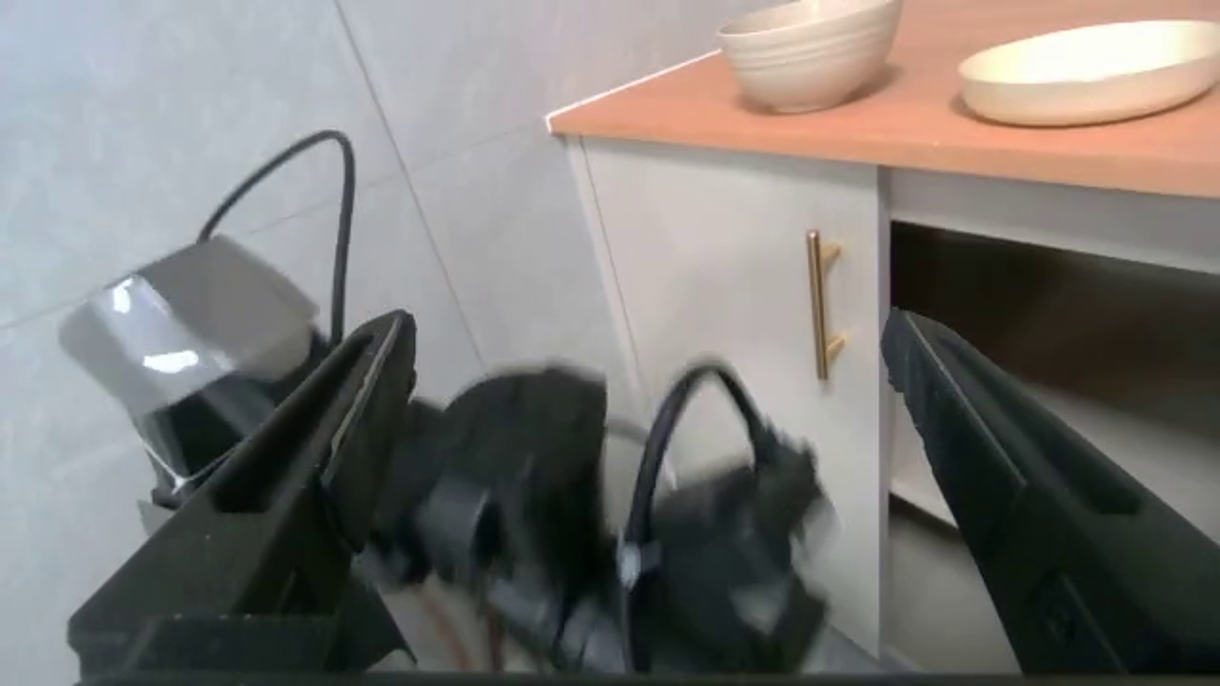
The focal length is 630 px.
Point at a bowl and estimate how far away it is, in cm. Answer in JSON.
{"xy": [807, 48], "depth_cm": 46.5}
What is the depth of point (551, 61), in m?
0.738
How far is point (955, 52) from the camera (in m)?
0.606
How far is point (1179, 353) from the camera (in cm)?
67.0
